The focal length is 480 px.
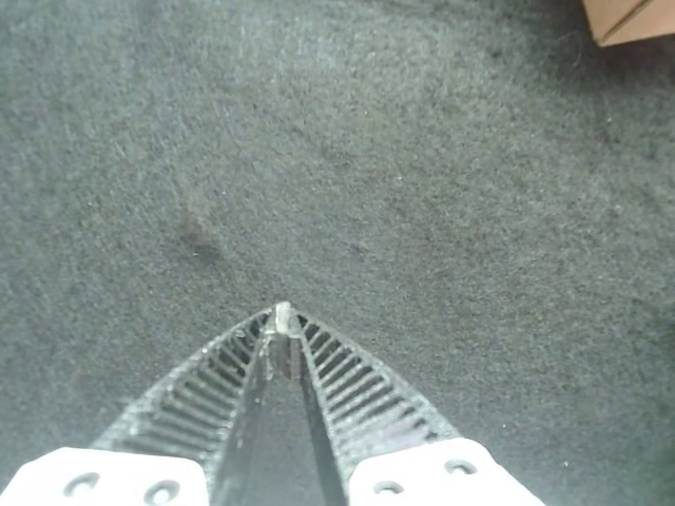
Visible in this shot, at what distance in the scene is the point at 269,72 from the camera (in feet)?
0.45

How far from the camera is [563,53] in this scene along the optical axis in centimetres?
13.9

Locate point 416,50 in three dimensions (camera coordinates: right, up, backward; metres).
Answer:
(0.026, 0.057, -0.141)

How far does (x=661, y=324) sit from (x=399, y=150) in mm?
87

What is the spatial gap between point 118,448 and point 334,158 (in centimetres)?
9.1

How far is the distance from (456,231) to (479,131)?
0.098 ft

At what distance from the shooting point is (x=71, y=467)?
0.237ft

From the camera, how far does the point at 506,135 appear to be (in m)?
0.14

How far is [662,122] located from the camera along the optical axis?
0.14 m

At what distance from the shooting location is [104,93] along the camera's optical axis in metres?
0.14

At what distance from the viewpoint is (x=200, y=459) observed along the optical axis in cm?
8.2

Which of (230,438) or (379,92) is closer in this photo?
(230,438)

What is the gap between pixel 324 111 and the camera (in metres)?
0.14

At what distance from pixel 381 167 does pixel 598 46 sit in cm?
7.1

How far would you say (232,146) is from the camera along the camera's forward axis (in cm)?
13.6

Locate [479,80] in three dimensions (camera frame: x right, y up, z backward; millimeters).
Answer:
(44, 48, -140)

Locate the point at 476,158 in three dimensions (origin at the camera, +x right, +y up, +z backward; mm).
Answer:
(43, 25, -138)

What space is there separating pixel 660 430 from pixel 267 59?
0.15m

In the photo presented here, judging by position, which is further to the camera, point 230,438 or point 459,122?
point 459,122

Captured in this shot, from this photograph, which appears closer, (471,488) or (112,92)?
(471,488)

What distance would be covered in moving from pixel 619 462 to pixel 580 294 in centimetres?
4.6
